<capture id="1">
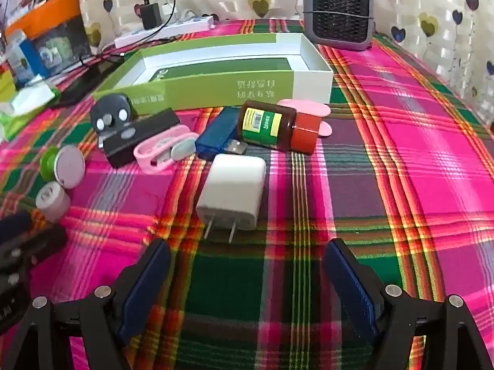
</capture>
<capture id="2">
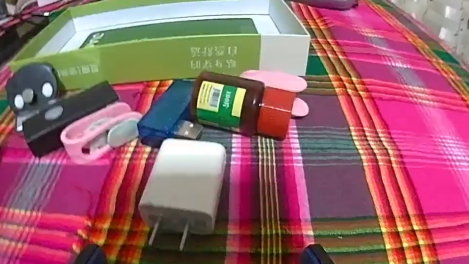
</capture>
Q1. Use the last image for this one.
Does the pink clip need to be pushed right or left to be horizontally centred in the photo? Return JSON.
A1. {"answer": "right"}

